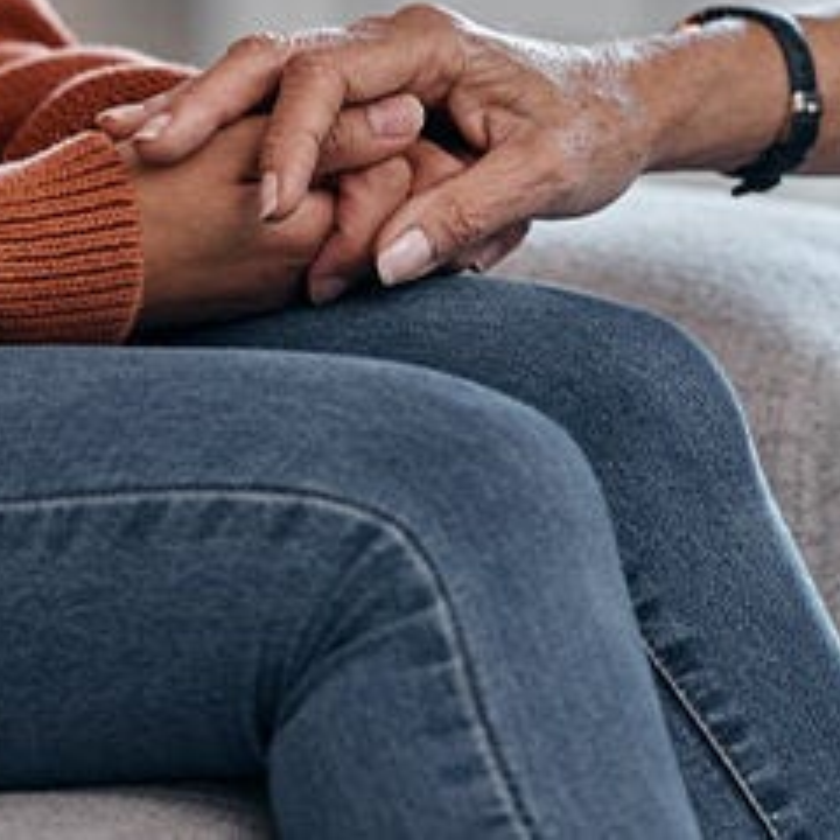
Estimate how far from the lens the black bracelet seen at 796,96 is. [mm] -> I'd estimate 2304 mm.
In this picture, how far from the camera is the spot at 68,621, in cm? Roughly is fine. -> Somewhere near 186 cm.
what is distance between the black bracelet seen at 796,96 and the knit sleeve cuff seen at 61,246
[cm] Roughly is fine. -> My estimate is 40 cm.
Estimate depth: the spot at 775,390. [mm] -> Looks like 2239 mm.
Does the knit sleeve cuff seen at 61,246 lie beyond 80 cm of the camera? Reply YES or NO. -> YES
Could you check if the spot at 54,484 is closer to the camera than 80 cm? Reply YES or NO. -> NO
